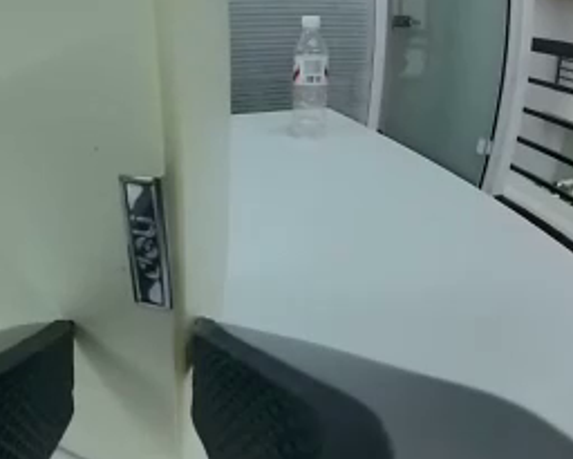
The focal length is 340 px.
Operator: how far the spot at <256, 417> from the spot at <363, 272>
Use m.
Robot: Approximately 0.268 metres.
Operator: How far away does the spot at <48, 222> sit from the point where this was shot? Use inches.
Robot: Approximately 3.5 inches.
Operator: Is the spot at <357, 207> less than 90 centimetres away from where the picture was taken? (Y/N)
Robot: Y.
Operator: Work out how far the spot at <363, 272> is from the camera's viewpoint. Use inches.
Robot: Approximately 13.6 inches.
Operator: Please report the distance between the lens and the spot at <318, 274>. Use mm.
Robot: Approximately 338 millimetres.
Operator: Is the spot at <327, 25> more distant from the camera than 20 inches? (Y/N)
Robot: Y.
